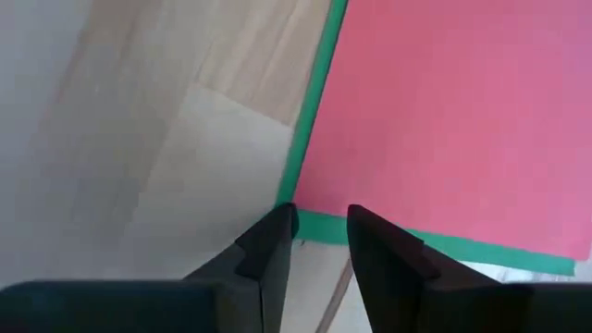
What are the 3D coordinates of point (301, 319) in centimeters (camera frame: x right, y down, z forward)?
(0.2, 5.8, 11.3)

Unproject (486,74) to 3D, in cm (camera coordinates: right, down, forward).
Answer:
(8.3, -4.1, 13.0)

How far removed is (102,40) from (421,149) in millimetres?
113

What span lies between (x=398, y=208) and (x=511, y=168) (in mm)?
69

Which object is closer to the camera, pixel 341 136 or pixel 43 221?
pixel 43 221

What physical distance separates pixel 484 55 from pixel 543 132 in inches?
2.29

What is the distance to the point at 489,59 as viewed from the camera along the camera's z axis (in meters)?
0.130

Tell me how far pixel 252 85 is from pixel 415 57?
6.5cm

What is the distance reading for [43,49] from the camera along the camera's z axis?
0.236 feet

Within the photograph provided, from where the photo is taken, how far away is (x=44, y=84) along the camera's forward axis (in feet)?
0.239

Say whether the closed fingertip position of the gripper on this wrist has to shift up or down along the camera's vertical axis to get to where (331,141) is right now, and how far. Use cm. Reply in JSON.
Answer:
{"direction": "up", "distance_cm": 2.8}

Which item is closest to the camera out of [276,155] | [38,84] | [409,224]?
[38,84]

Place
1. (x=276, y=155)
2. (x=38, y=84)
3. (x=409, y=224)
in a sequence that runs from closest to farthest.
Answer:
(x=38, y=84)
(x=276, y=155)
(x=409, y=224)

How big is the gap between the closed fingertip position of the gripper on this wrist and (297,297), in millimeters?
31

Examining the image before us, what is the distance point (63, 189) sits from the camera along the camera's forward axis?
7.8 cm

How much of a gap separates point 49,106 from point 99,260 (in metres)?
0.043

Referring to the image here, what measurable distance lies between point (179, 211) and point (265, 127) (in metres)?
0.037

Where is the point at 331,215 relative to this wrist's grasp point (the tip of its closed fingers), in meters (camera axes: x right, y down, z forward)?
(0.003, -0.001, 0.001)

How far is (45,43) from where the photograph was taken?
7.2cm

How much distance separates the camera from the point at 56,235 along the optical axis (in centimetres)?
7.8

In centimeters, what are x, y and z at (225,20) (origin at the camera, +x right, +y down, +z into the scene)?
(-2.1, -4.3, 8.8)

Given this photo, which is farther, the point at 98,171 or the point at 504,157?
the point at 504,157

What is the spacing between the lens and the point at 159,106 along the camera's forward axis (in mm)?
84

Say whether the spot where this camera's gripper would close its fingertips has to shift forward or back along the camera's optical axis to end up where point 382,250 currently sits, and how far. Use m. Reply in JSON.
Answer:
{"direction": "back", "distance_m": 0.035}

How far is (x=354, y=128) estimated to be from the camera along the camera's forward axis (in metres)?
0.109

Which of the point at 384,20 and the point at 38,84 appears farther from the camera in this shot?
the point at 384,20

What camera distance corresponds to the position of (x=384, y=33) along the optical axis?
0.353ft
